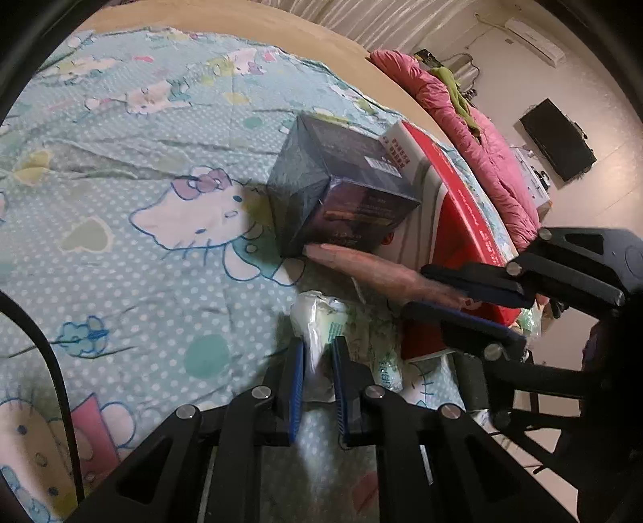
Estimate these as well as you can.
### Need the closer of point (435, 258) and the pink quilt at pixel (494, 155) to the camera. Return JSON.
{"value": "point (435, 258)"}

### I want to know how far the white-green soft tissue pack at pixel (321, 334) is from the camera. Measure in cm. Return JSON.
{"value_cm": 12.1}

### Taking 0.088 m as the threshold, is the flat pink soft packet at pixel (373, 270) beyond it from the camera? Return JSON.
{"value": true}

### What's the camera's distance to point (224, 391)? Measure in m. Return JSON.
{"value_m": 0.104}

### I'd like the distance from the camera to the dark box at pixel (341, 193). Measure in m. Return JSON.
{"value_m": 0.124}

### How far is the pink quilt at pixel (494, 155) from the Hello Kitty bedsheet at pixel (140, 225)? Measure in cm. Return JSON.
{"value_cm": 119.9}

